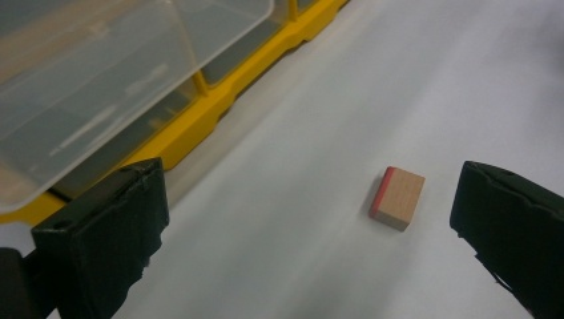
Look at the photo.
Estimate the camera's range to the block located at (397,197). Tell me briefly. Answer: It's about 180 millimeters away.
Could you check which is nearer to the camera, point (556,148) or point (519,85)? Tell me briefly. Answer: Point (556,148), it seems.
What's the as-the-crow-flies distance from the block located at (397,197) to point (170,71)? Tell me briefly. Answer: About 167 millimeters apart.
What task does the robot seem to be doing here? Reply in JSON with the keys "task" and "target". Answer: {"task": "reaching to pick up", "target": "small wooden block"}
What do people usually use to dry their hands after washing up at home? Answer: A towel
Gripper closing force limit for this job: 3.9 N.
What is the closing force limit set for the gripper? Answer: The closing force limit is 3.9 N.
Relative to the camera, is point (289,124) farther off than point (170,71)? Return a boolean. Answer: True
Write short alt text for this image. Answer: A gripper's view of a little wooden block on a pale tabletop.
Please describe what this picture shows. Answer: Two dark gripper fingers are open on either side of a small wooden block with a red side, on a pale surface near a yellow-framed unit with clear plastic parts.
